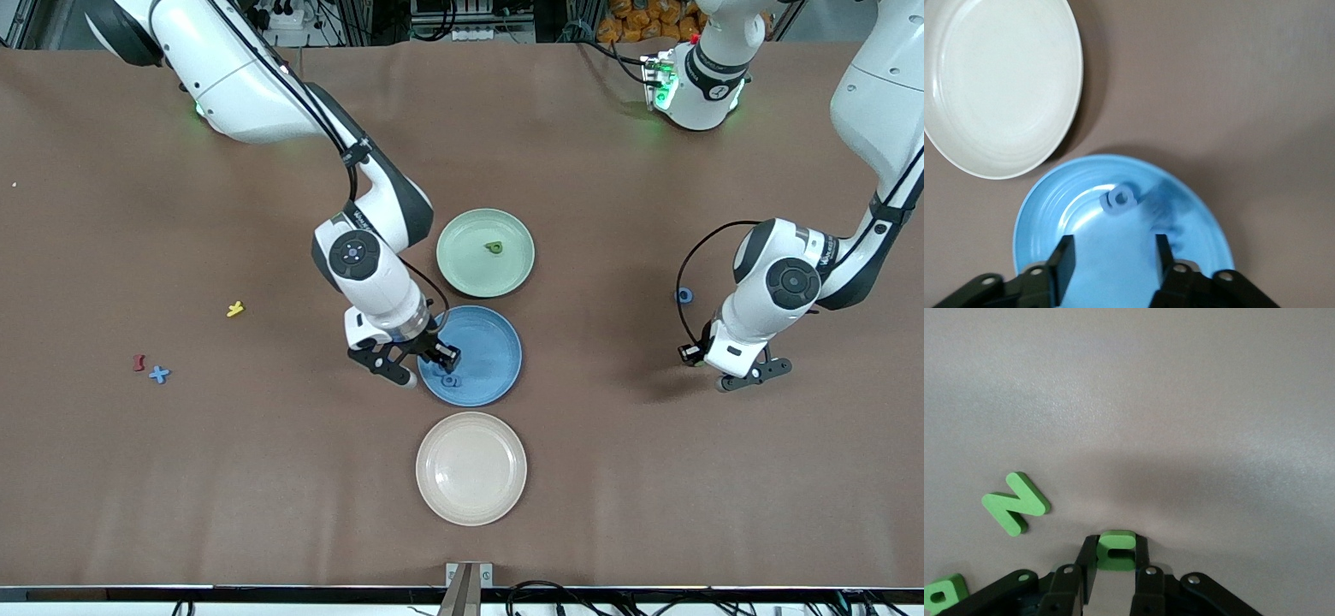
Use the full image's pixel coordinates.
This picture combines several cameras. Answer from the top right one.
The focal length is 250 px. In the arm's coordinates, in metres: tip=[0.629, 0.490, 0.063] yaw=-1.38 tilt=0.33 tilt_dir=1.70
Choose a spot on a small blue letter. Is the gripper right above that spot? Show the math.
Small blue letter: pixel (1119, 199)
Going straight down, the gripper lands at: (1139, 217)
Gap right in the image ~ -0.018 m
Gap up in the image ~ 0.015 m
Image right, in the arm's axes = (cos(yaw), sin(yaw)) = (cos(-1.38), sin(-1.38)) = (0.190, -0.982)
Image up, in the arm's axes = (-sin(yaw), cos(yaw)) = (0.982, 0.190)
Move = gap right * image right + gap up * image up = -0.018 * (0.190, -0.982) + 0.015 * (0.982, 0.190) = (0.011, 0.021) m
Goal = tip + move = (0.629, 0.490) + (0.011, 0.021) = (0.640, 0.511) m
Distance to move = sqrt(0.011**2 + 0.021**2) = 0.024 m
Lined up (within 0.02 m)? 0.024 >= 0.02, so no
